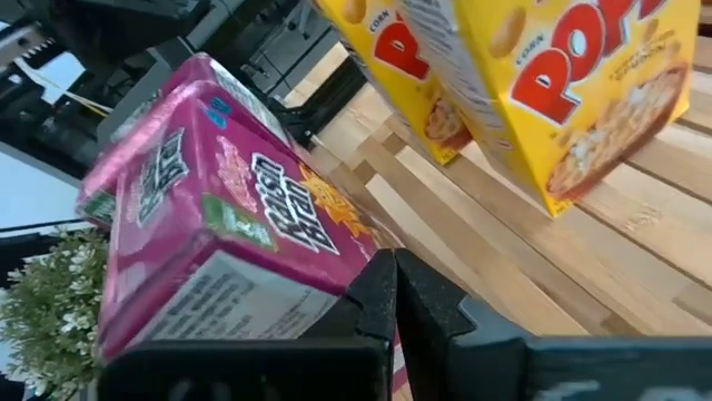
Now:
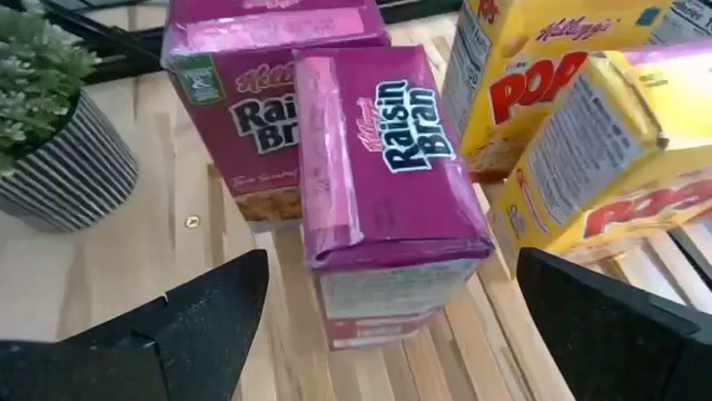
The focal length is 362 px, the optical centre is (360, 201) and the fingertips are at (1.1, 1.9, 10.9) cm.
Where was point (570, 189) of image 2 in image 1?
[465, 87]
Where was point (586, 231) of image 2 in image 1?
[547, 114]
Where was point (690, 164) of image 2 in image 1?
out of view
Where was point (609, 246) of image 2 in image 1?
[622, 112]
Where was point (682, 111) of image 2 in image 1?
out of view
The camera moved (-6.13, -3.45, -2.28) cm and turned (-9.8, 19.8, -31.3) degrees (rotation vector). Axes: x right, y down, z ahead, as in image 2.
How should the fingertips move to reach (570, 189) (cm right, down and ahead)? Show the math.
In image 1: (465, 87)
Lens distortion: small
Corrected for the turn = (465, 87) rotated by (9.8, -19.8, 31.3) degrees = (405, 67)
Shift in x = 405 - 570 = -165 px
Pixels from centre = 405 - 360 = 45 px
Depth = (focal length × move right - pixels from centre × move ahead) / shift = (362 × (-6.13) - 45 × (-2.28)) / (-165) = (-2219.06 - (-102.6)) / (-165) = -2116.46 / (-165) = 12.8 cm
Right of the camera = (x - centre x) × depth / focal length = (570 - 360) × 12.8 / 362 = 7.4 cm
Down from the camera = (y - centre y) × depth / focal length = (189 - 201) × 12.8 / 362 = -0.4 cm
From the fingertips = (right, down, depth) - fingertips = (7.4, -0.4, 12.8) - (1.1, 1.9, 10.9) = (6.3, -2.3, 1.9) cm
If I closed now, would that point be between the fingertips? no
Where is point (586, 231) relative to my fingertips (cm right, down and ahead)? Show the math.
In image 1: (547, 114)
Lens distortion: small
Corrected for the turn = (547, 114) rotated by (9.8, -19.8, 31.3) degrees = (447, 134)
Shift in x = 447 - 586 = -139 px
Pixels from centre = 447 - 360 = 87 px
Depth = (focal length × move right - pixels from centre × move ahead) / shift = (362 × (-6.13) - 87 × (-2.28)) / (-139) = (-2219.06 - (-198.36)) / (-139) = -2020.7 / (-139) = 14.5 cm
Right of the camera = (x - centre x) × depth / focal length = (586 - 360) × 14.5 / 362 = 9.1 cm
Down from the camera = (y - centre y) × depth / focal length = (231 - 201) × 14.5 / 362 = 1.2 cm
From the fingertips = (right, down, depth) - fingertips = (9.1, 1.2, 14.5) - (1.1, 1.9, 10.9) = (8.0, -0.7, 3.6) cm
If I closed now, would that point be between the fingertips? no
